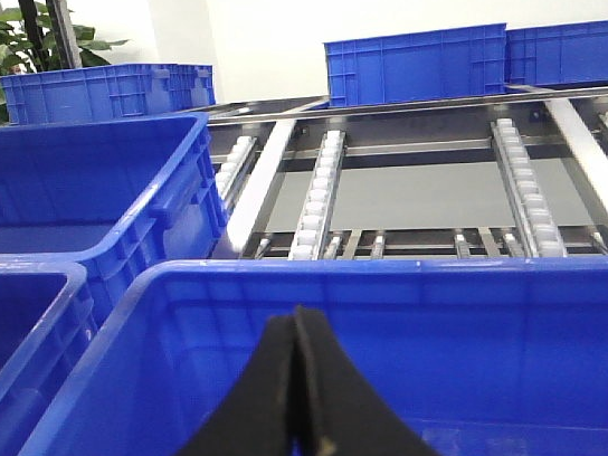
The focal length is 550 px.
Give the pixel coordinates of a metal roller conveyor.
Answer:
(424,195)

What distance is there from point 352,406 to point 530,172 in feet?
2.424

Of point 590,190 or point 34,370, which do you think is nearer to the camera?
point 34,370

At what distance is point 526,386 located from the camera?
1.363ft

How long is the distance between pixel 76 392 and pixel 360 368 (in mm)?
208

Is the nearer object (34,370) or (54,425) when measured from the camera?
(54,425)

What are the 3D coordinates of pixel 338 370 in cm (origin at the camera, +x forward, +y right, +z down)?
(9.0, 0.5, 2.3)

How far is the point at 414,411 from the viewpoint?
17.71 inches

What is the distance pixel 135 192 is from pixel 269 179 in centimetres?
19.3

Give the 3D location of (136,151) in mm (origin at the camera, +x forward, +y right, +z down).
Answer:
(729, -224, -103)

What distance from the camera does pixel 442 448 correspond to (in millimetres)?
435

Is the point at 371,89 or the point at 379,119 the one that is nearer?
the point at 379,119

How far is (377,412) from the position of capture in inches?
3.08

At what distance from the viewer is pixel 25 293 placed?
0.452 meters

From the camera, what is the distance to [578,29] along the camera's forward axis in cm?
137.2

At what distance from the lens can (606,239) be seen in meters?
0.601

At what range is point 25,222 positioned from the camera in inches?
32.43

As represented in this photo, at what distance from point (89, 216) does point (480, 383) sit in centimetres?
60.2
